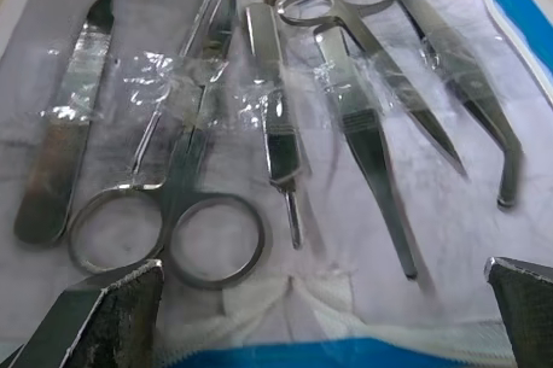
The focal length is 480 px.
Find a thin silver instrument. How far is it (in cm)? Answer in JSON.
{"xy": [361, 126], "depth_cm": 13.7}
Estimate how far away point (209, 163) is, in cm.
12.9
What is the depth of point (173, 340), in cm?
10.2
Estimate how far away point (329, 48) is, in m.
0.160
